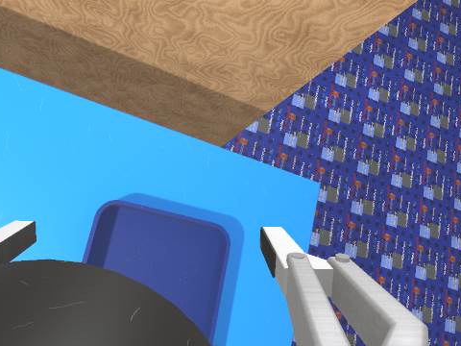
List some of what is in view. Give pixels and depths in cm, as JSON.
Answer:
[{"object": "tray", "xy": [165, 256], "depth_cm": 48.1}]

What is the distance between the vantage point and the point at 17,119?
44.8 centimetres

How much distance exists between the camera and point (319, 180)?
1467mm

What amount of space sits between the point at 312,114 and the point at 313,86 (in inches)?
4.73

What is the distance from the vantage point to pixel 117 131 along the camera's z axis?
1.614 feet

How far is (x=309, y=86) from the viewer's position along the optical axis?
5.041 feet

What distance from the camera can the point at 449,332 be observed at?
1558 millimetres

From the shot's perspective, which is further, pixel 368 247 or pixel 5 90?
pixel 368 247

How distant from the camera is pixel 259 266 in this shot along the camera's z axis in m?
0.53

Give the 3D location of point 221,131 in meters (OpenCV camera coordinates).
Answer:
(-0.030, -0.134, 1.161)

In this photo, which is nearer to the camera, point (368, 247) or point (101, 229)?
point (101, 229)

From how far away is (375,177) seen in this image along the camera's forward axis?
1.57 m

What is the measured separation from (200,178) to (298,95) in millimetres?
1087

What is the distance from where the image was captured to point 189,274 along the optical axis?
48.9cm

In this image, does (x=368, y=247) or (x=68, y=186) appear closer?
(x=68, y=186)

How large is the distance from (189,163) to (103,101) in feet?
2.47

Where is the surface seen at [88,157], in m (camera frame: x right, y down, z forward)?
(-0.189, -0.020, 0.471)

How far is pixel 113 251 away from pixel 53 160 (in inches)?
5.56
